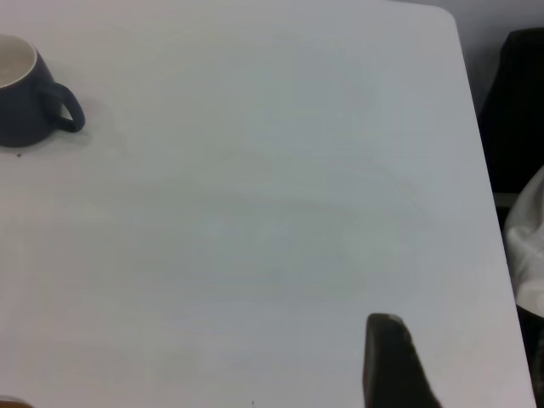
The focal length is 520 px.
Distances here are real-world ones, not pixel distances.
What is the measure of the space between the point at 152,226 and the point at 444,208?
12.54 inches

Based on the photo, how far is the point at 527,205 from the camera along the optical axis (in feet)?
2.651

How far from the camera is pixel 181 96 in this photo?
0.626 m

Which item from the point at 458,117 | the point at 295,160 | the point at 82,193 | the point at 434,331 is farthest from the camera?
the point at 458,117

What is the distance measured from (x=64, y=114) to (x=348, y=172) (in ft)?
1.058

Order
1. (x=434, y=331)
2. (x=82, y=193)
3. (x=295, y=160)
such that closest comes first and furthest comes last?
(x=434, y=331) → (x=82, y=193) → (x=295, y=160)

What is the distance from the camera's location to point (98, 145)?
57.6 cm

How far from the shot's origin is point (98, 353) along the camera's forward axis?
46.1 centimetres

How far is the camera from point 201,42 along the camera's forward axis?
26.61 inches

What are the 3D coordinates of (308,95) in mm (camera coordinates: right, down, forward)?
(51, -141, 646)

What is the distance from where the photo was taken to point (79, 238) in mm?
516

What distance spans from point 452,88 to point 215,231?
0.372 metres

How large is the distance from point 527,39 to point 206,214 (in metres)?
0.538

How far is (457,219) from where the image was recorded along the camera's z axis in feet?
1.872

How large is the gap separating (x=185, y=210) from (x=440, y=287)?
0.273m

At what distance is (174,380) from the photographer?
45.5 centimetres

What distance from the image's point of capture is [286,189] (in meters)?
0.570

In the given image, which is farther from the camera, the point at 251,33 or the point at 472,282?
the point at 251,33

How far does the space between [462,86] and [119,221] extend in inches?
18.33

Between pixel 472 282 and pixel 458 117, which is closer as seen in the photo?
pixel 472 282

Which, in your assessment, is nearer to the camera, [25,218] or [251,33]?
[25,218]

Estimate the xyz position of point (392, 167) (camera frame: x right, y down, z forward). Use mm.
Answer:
(145, -47, 599)

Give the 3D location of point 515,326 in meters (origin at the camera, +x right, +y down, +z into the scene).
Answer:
(0.243, 0.116, 0.512)
